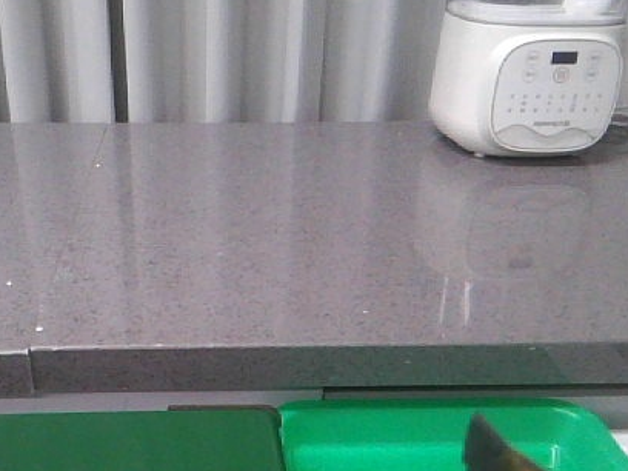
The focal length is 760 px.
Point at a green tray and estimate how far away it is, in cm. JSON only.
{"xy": [374, 468], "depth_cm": 59.7}
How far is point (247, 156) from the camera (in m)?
1.00
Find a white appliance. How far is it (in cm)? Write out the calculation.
Pixel: (528, 70)
Endpoints: (442, 29), (620, 61)
Size in pixels = √((620 − 442)² + (61 − 29)²) = 181 px
Real size ≈ 21.3 cm
Distance from the camera = focal length × real size / size in pixels = 760 × 21.3 / 181 = 89.4 cm
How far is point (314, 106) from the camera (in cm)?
115.8
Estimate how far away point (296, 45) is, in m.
1.09
